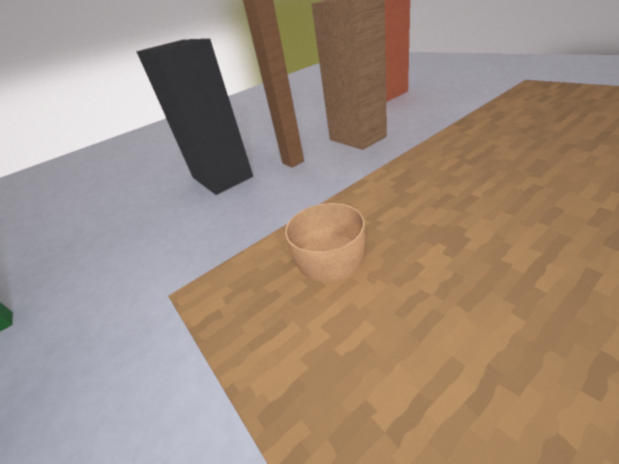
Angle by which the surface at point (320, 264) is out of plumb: 2 deg
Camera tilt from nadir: 52 deg
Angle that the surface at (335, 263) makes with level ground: 87 deg
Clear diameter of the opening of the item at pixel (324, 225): 128 mm
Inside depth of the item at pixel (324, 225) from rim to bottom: 70 mm
